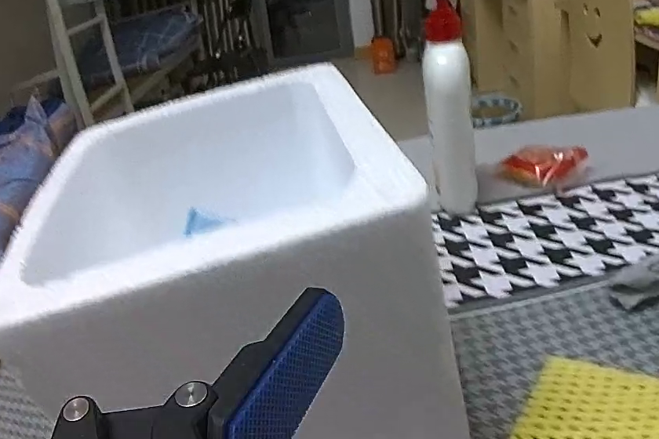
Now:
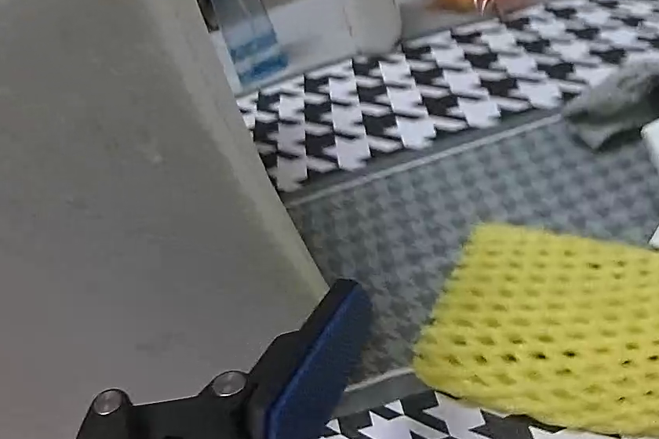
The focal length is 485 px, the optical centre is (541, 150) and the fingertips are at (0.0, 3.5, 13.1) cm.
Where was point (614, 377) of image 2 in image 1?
out of view
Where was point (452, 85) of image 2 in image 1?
[521, 249]
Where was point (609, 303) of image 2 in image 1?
[633, 410]
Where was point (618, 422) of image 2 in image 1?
out of view
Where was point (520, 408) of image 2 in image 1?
out of view
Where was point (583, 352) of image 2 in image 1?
[616, 438]
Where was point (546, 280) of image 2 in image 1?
[593, 394]
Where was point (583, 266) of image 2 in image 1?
[617, 387]
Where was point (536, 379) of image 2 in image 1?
out of view
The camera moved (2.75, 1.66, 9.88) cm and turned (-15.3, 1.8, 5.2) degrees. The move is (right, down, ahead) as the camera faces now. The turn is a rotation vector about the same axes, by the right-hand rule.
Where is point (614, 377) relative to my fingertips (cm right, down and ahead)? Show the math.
Same point in image 1: out of view, so can't triangulate
Depth ≈ 13.5 cm
Right of the camera ≈ 2.2 cm
Down from the camera ≈ 6.9 cm
Offset = (right, down, depth) - fingertips = (2.2, 6.9, 13.5) - (0.0, 3.5, 13.1) = (2.2, 3.4, 0.4) cm
Between the fingers? no
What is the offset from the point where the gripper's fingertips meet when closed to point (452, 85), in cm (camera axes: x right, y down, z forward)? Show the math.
Same point in image 1: (521, 249)
Lens distortion: small
With the camera's turn undone = (521, 249) rotated by (15.3, -1.8, -5.2) degrees = (509, 120)
Disparity in x = 509 - 452 = 57 px
Pixels from centre = 509 - 541 = -32 px
Depth = (focal length * move right - pixels from centre * move ahead) / disparity = (485 * 2.75 - (-32) * 9.88) / 57 = (1333.75 - (-316.16)) / 57 = 1649.91 / 57 = 28.9 cm
Right of the camera ≈ -5.4 cm
Down from the camera ≈ -4.0 cm
Offset = (right, down, depth) - fingertips = (-5.4, -4.0, 28.9) - (0.0, 3.5, 13.1) = (-5.4, -7.5, 15.8) cm
Between the fingers? no
